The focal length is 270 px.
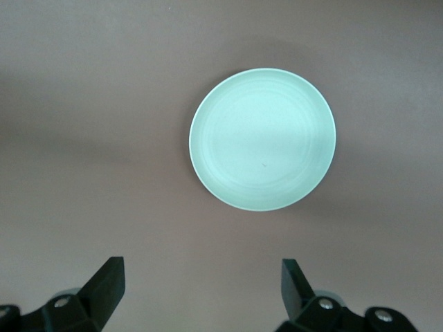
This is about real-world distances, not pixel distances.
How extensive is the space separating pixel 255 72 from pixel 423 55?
25.0cm

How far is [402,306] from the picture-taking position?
20.39 inches

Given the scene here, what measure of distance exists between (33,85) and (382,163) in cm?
57.1

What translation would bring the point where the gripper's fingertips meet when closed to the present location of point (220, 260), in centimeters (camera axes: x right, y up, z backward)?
(0.7, -11.5, -33.6)

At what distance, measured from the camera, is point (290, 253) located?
491mm

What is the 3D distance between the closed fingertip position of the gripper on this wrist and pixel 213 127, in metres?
0.281

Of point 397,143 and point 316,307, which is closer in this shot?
point 316,307

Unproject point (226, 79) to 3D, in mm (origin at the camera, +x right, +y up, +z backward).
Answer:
(5, 124, -377)

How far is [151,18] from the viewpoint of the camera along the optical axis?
0.380 meters

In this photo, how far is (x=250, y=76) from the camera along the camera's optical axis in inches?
15.16

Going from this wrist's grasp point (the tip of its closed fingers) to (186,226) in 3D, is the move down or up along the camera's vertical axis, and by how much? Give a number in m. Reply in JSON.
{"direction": "down", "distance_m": 0.048}

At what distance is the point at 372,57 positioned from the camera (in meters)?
0.391

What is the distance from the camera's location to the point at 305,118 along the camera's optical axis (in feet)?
1.352

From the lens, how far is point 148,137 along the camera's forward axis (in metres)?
0.433

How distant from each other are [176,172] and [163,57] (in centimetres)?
18.1

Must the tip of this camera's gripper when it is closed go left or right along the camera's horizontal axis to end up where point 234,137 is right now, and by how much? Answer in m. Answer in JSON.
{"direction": "right", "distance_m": 0.028}

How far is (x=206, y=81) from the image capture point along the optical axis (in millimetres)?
405

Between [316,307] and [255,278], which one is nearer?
[316,307]

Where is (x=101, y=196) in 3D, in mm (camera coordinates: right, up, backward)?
(-213, -52, -467)

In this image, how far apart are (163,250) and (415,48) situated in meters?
0.521

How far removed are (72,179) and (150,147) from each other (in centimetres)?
15.3

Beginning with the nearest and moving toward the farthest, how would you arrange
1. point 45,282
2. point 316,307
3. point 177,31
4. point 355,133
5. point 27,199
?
point 316,307, point 177,31, point 355,133, point 27,199, point 45,282

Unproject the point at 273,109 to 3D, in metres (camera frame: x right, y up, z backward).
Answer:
(0.077, 0.089, -0.411)

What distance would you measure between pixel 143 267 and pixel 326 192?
1.200 ft

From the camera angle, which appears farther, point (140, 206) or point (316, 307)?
point (140, 206)

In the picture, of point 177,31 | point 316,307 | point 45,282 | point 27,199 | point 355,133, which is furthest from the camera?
point 45,282

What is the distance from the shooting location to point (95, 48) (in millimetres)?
393
